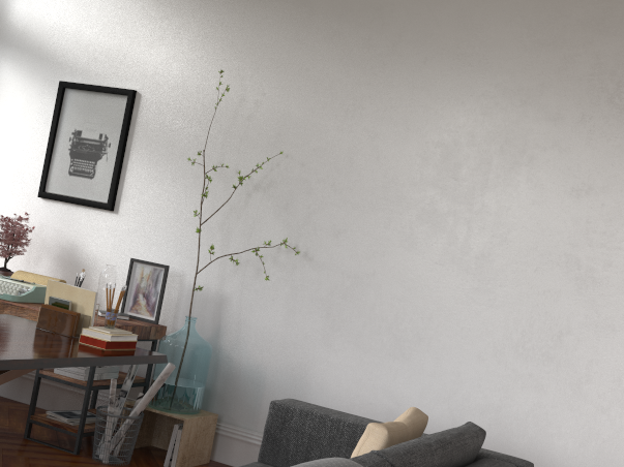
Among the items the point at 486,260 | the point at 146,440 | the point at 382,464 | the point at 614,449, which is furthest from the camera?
the point at 146,440

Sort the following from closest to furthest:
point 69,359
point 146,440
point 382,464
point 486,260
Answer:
point 382,464
point 69,359
point 486,260
point 146,440

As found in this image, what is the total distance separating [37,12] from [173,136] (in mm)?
1514

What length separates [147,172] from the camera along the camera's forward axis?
20.0 ft

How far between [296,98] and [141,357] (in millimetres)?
2119

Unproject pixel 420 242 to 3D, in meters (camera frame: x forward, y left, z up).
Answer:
(5.20, -0.62, -0.05)

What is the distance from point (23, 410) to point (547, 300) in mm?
3463

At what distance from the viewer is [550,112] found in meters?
4.95

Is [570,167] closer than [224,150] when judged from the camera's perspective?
Yes

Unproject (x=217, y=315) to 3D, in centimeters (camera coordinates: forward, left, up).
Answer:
(574, 58, -51)

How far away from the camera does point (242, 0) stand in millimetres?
5905

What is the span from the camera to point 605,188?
188 inches

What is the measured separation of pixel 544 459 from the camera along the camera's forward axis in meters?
4.77

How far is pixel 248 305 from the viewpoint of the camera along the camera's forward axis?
18.5ft

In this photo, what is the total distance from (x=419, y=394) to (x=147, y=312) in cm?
179

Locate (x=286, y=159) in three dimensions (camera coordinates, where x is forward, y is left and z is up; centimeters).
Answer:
(565, 16, 45)

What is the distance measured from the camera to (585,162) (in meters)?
4.84

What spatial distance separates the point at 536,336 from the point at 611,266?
54cm

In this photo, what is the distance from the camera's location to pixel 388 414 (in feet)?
17.0

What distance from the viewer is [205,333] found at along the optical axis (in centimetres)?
577

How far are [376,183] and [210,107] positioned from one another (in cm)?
127

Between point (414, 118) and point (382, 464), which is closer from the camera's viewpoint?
point (382, 464)

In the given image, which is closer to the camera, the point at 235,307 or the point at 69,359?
the point at 69,359
